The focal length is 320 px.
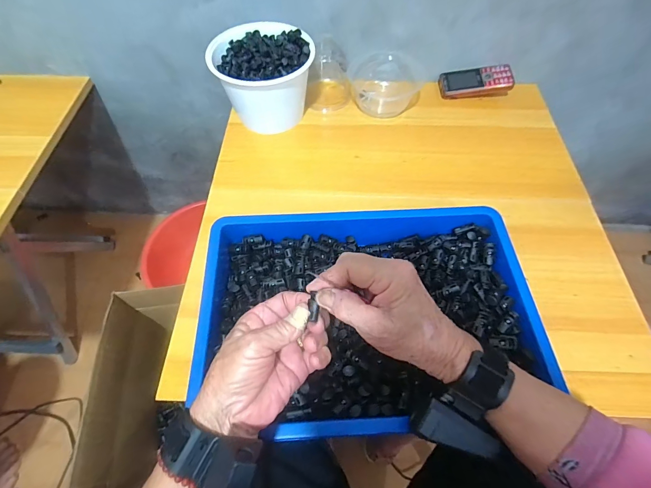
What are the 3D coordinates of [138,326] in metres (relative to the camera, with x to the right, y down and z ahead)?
(-0.410, 0.182, 0.713)

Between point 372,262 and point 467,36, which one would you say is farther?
point 467,36

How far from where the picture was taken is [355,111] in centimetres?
62.2

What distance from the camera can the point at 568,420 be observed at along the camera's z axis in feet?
0.82

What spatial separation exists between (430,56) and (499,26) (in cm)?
12.3

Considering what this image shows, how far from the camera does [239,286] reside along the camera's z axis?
15.63 inches

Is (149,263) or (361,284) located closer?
(361,284)

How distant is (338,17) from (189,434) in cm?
63.3

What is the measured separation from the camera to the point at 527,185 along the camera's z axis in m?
0.53

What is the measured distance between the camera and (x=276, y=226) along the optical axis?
43.8 centimetres

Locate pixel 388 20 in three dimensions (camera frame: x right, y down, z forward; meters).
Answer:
(0.109, -0.383, 0.556)

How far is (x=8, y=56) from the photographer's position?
640mm

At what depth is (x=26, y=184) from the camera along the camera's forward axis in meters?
0.54

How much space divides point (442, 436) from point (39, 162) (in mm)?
721

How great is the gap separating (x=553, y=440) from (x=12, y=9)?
0.96 metres

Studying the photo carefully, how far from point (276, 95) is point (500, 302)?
446 mm

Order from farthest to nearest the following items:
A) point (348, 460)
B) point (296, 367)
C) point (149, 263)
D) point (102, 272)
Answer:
point (102, 272) → point (149, 263) → point (348, 460) → point (296, 367)

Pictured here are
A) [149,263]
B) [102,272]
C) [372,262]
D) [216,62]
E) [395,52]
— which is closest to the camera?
[372,262]

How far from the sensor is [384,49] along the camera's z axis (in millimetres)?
593

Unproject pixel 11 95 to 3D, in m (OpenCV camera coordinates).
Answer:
(-0.643, -0.304, 0.664)

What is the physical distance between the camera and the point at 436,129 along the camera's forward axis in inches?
23.21

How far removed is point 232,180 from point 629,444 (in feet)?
1.75

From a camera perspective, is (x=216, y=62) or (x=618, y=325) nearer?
(x=618, y=325)
